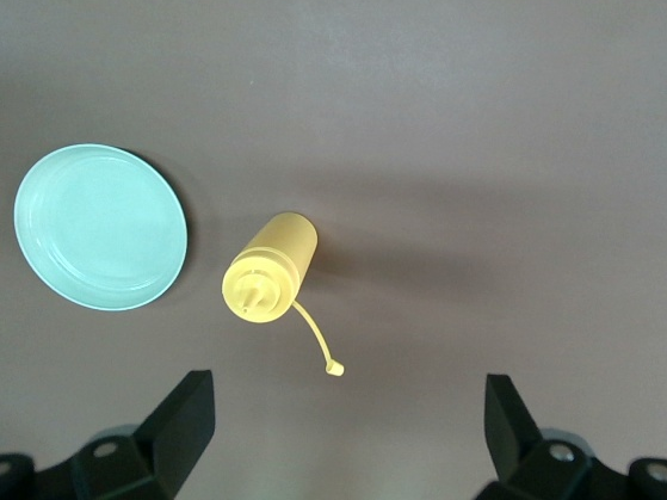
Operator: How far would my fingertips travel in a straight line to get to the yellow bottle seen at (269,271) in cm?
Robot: 24.5 centimeters in a straight line.
